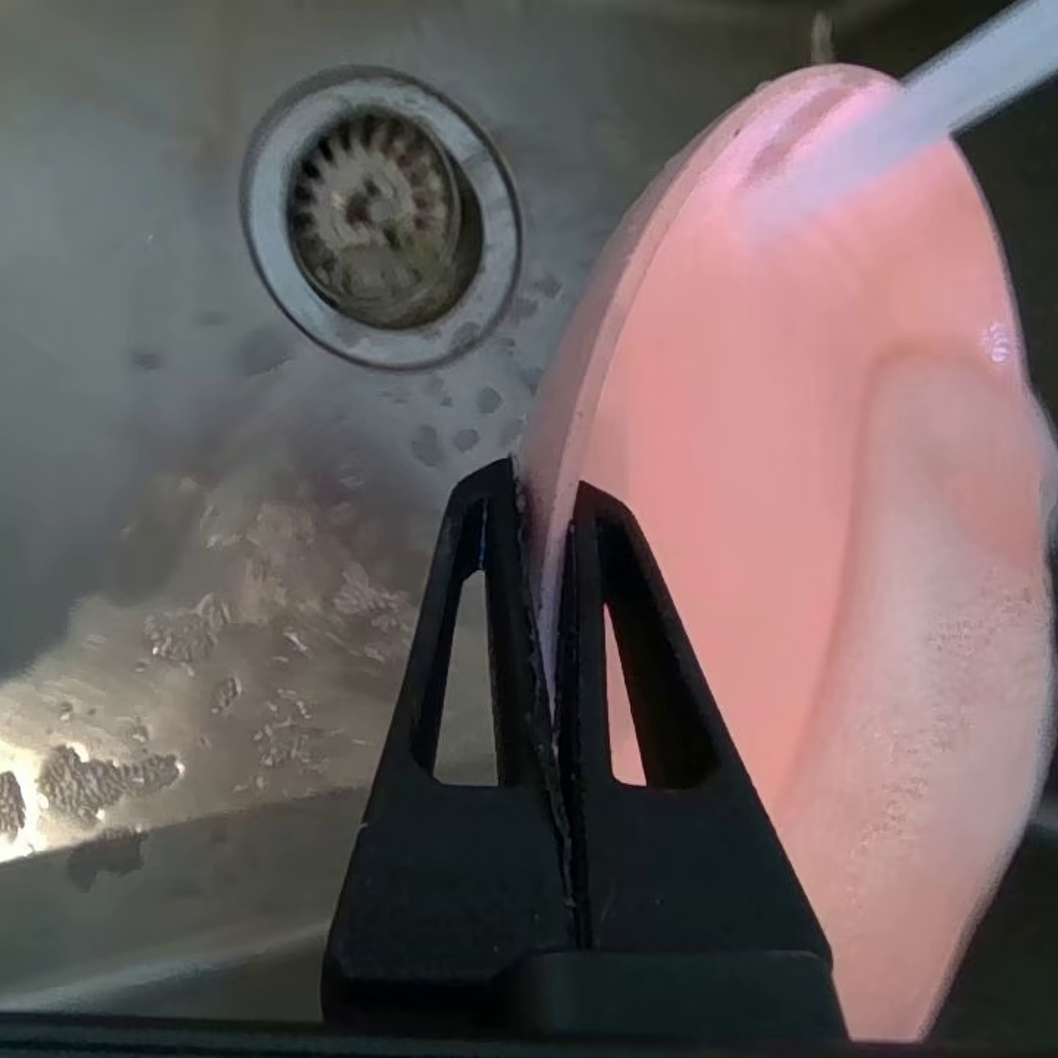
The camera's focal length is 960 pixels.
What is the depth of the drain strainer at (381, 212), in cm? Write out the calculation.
True span ≈ 11.8 cm
Edges: (381, 72), (381, 366)
Span in pixels = 366 − 72 = 294 px
Distance from the camera = focal length × true span ÷ span in pixels = 960 × 11.8 ÷ 294 = 38.5 cm
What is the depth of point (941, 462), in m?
0.204
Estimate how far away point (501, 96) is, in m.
0.392
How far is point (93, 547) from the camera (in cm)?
33.0
